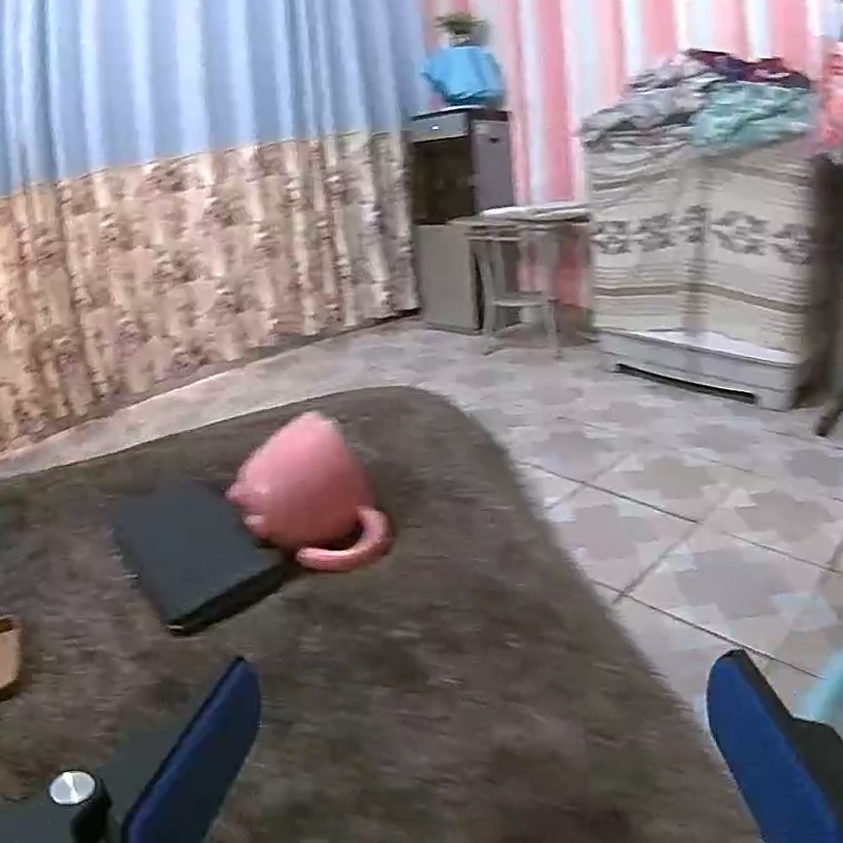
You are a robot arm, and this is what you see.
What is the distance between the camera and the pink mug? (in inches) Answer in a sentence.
The image puts the pink mug at a depth of 14.5 inches.

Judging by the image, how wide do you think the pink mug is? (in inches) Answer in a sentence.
A grasp on the pink mug requires a jaw opening of about 2.9 inches.

